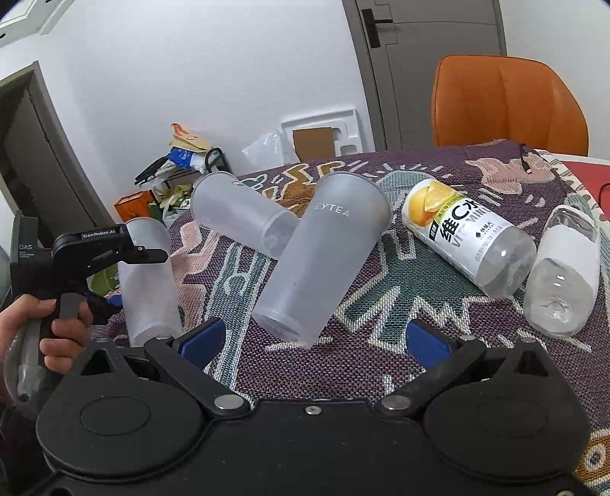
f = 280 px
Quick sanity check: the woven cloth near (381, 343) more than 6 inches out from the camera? yes
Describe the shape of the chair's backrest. The backrest is a broad rectangle with rounded upper corners.
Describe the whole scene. Several frosted plastic cups and two clear bottles sit on a table covered with a colorful patterned cloth. A black gripper is in the foreground, and a hand holds another black device on the left. An orange chair, white walls and grey doors are in the background.
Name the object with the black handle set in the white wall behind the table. A grey door
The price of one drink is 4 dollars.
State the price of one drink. One drink costs 4 dollars.
